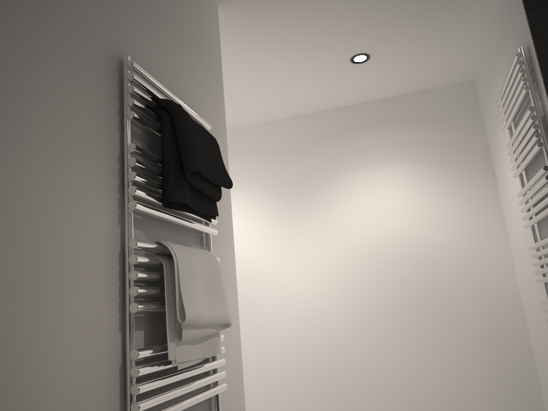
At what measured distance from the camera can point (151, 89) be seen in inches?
48.7

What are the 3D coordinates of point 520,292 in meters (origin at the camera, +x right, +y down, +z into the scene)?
(1.36, 0.57, 2.60)

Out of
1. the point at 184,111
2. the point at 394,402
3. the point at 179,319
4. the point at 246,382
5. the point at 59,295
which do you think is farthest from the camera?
the point at 246,382

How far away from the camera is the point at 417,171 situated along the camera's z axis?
2.92 meters

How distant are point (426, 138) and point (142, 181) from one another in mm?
2235

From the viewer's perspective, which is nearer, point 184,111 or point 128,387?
point 128,387

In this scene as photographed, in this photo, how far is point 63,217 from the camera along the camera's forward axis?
907mm

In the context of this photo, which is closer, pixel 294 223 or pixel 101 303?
pixel 101 303

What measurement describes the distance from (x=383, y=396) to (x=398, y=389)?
9 cm

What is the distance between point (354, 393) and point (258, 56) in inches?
77.3

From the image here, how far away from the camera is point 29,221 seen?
823 millimetres

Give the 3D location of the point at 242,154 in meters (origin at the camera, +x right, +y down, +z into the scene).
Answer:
(-0.22, -0.25, 3.29)

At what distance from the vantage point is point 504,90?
207 centimetres

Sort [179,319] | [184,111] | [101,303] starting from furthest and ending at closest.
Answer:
[184,111], [179,319], [101,303]

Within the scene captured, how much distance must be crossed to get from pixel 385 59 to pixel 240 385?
1.84 metres

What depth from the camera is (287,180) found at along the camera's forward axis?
3.15 m

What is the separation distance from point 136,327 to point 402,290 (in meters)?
2.04

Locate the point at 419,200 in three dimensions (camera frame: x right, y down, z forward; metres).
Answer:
(0.88, 0.06, 2.88)

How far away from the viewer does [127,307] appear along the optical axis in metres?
1.03

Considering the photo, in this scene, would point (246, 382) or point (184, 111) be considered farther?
point (246, 382)

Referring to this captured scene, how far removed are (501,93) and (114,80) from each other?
5.58 ft

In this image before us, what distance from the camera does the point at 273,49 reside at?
2.39 meters

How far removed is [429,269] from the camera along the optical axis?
9.11 ft
